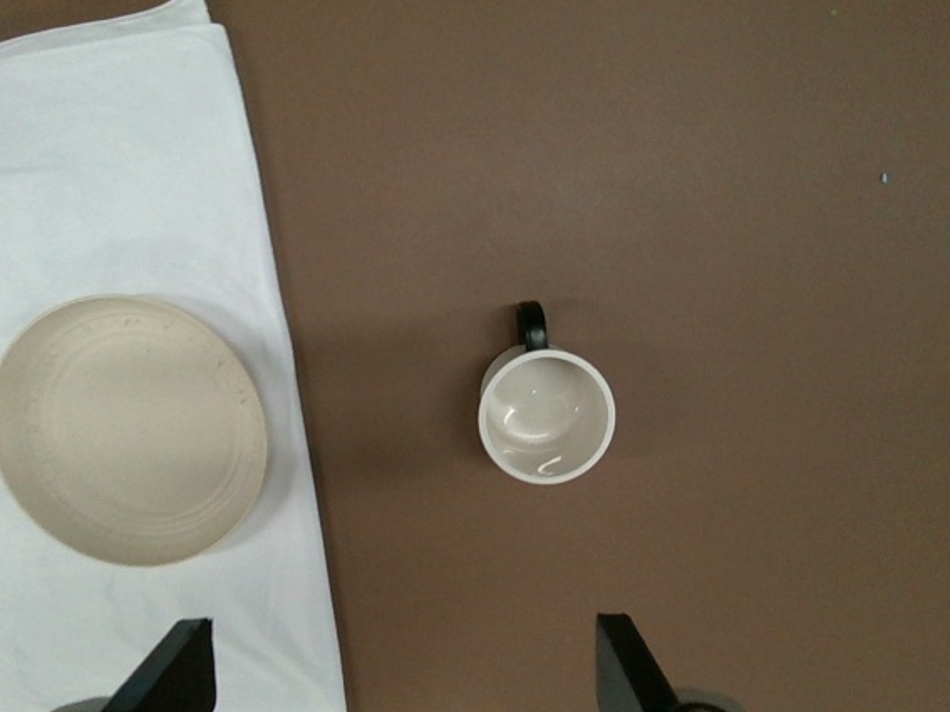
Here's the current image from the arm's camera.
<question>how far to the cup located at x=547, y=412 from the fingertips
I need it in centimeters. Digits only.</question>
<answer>38.5</answer>
